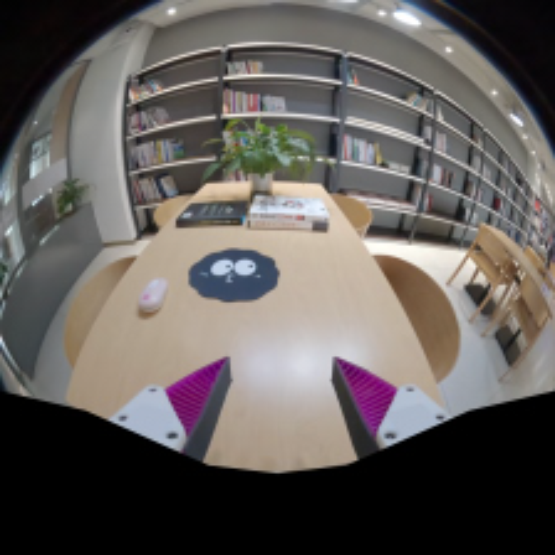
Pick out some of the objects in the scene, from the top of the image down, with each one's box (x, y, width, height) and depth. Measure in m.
white book: [273, 97, 12, 14], 1.564 m
wooden table: [67, 183, 377, 288], 0.271 m
wooden chair: [332, 193, 42, 45], 1.061 m
wooden chair: [154, 196, 37, 32], 1.033 m
white book: [248, 196, 82, 25], 0.727 m
black book: [176, 201, 72, 27], 0.737 m
white book: [248, 218, 82, 12], 0.697 m
black mouse pad: [188, 250, 92, 52], 0.499 m
wooden chair: [374, 255, 87, 127], 0.535 m
white computer mouse: [139, 278, 29, 34], 0.390 m

